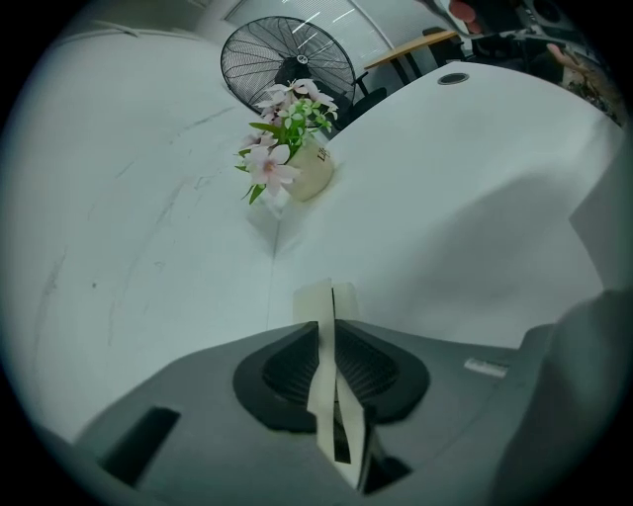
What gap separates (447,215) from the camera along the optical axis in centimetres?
10.9

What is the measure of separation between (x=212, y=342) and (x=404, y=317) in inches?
8.89

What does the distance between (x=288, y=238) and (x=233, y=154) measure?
0.918 ft

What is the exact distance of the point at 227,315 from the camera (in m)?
0.186

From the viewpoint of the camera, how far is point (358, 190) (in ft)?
0.670

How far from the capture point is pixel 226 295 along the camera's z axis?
0.196 meters

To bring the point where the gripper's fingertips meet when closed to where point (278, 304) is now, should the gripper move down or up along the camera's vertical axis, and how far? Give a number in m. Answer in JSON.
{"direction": "down", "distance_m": 0.033}

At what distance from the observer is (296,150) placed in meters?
0.216

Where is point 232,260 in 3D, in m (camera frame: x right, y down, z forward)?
(-0.145, 0.015, 0.227)

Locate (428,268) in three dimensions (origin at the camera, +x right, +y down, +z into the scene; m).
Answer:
(0.090, 0.014, 0.108)

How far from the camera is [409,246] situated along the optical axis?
0.126 metres

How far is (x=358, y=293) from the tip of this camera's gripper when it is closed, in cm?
4.8

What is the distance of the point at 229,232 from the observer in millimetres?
241

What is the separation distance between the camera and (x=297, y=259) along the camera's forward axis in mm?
240

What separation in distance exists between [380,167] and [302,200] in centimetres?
16.2

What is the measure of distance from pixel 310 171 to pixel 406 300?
238mm

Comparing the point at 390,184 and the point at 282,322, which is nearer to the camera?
the point at 390,184

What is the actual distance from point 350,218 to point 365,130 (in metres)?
0.229

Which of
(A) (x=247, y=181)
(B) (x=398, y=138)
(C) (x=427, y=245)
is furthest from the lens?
(A) (x=247, y=181)

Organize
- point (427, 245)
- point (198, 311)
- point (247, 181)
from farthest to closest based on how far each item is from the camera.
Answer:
point (247, 181) → point (198, 311) → point (427, 245)

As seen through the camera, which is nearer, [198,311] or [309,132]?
[198,311]

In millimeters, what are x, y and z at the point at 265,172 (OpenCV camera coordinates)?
(-75, -108, 183)

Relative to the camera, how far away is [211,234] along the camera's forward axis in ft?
0.698

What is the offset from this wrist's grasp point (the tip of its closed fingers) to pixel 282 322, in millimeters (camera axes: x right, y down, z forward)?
(-65, 54, 98)

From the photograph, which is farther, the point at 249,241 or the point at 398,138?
the point at 249,241

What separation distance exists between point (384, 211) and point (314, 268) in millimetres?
116

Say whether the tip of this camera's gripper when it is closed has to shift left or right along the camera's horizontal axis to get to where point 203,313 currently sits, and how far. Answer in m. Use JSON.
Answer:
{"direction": "left", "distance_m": 0.165}
